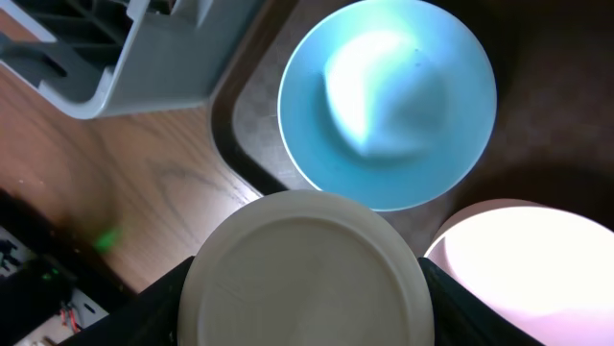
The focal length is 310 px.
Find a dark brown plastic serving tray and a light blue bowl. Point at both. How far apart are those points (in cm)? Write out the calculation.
Dark brown plastic serving tray: pixel (544, 164), depth ≈ 20.4 cm
Light blue bowl: pixel (393, 182), depth ≈ 21.1 cm
Difference across the image ≈ 9.9 cm
Depth difference = 21.1 - 20.4 = 0.7 cm
Distance = √(difference across the image² + depth difference²) = √(9.9² + 0.7²) = 9.9 cm
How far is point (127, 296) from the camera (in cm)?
36.2
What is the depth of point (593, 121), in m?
0.19
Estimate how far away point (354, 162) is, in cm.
22.8
